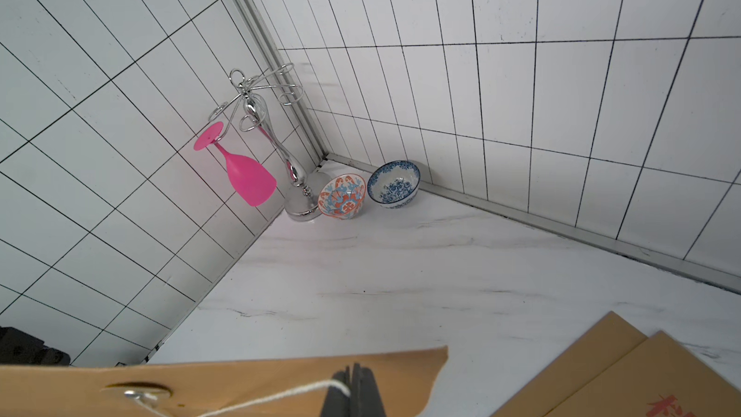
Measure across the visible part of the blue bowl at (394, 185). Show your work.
True span: about 11.6 cm
Opposite edges: (367, 184), (419, 184)
Span in pixels = 419 - 367 = 52 px
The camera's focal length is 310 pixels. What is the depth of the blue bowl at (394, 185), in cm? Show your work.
Distance from the camera = focal length * true span / span in pixels = 310 * 11.6 / 52 = 69.2 cm
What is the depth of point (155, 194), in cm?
69.5
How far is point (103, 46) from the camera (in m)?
0.565
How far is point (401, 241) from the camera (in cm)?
64.5
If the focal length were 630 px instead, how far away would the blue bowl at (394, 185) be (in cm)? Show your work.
Distance from the camera = focal length * true span / span in pixels = 630 * 11.6 / 52 = 140.5 cm
